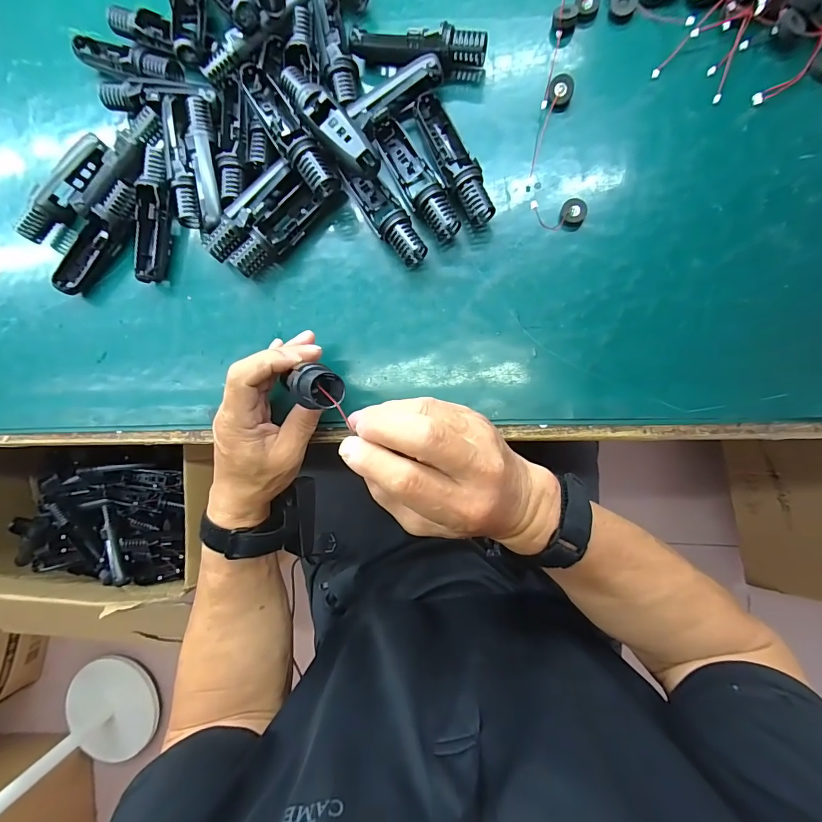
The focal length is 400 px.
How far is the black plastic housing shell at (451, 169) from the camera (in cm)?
34.6
